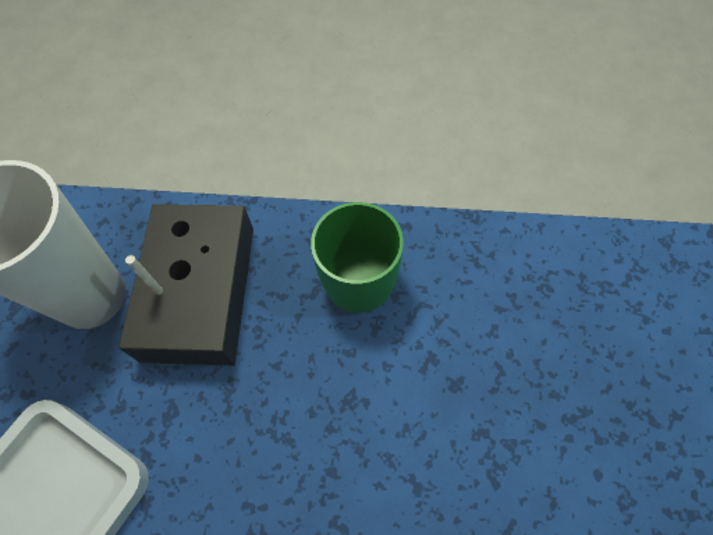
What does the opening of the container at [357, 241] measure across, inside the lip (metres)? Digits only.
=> 0.051
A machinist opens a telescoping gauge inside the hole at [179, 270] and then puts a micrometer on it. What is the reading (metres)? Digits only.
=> 0.014
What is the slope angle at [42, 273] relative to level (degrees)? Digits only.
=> 85
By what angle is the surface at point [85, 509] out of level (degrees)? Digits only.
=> 0
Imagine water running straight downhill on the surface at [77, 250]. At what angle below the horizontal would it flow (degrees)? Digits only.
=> 84
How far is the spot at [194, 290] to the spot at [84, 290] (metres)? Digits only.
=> 0.062
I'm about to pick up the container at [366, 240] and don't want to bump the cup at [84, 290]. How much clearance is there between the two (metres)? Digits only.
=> 0.128
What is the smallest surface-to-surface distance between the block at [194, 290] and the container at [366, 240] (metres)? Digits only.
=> 0.051
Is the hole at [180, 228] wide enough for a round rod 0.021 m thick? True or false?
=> false
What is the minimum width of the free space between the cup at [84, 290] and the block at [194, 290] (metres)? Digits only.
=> 0.017
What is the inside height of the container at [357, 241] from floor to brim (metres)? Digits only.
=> 0.053
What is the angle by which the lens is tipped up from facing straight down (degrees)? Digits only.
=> 25
